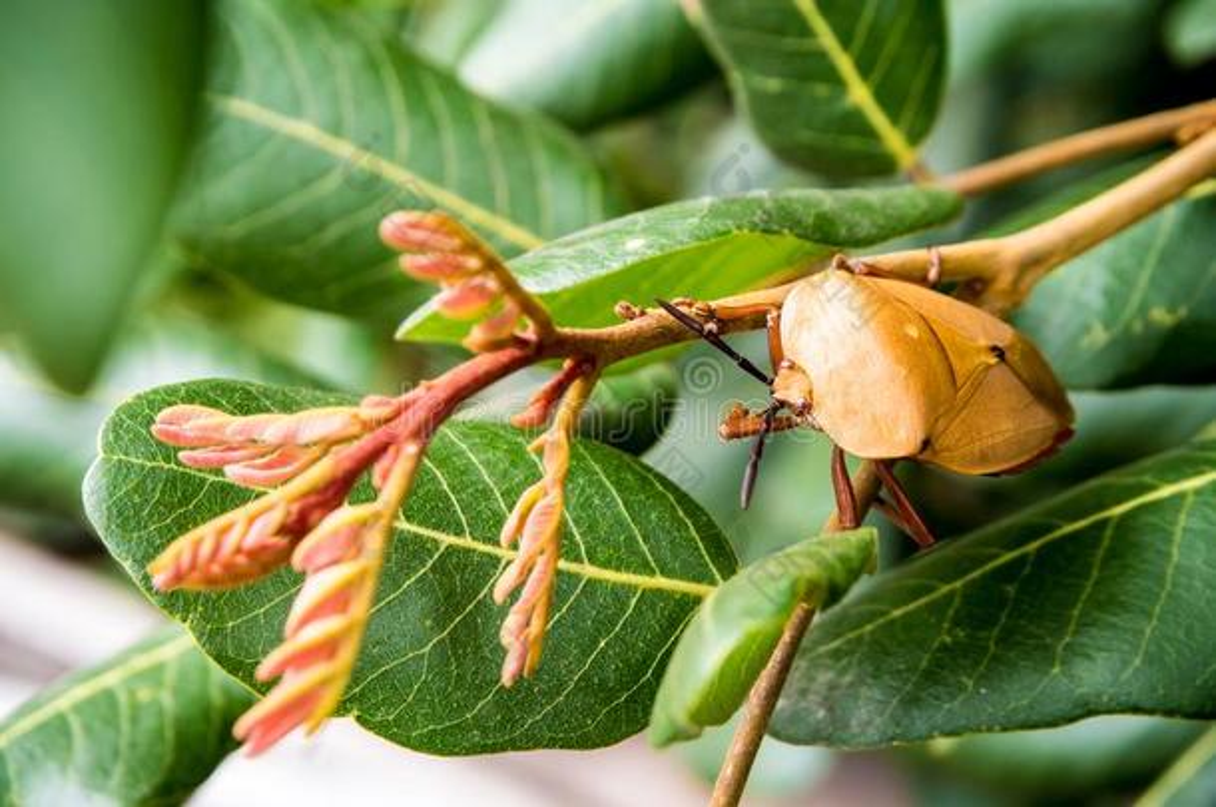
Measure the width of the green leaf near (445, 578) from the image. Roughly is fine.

3 cm.

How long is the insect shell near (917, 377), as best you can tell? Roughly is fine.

2 cm.

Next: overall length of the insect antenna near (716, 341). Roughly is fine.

1 cm.

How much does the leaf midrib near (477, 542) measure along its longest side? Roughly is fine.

5 cm.

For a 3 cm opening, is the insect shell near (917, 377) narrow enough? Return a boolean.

True

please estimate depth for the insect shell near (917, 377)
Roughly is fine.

16 cm.

